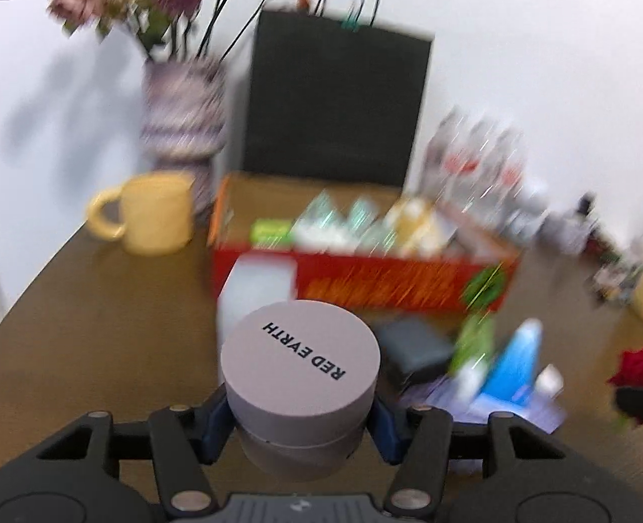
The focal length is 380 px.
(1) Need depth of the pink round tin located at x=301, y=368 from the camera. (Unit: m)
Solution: 0.104 m
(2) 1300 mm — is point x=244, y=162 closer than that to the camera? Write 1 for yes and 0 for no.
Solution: 1
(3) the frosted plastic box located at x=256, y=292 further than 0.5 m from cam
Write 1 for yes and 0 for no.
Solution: 0
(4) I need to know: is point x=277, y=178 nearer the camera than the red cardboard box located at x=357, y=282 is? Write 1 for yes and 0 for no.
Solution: 0
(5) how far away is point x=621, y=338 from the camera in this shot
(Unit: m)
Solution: 0.413 m
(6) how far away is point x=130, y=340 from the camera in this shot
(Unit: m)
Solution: 0.277 m
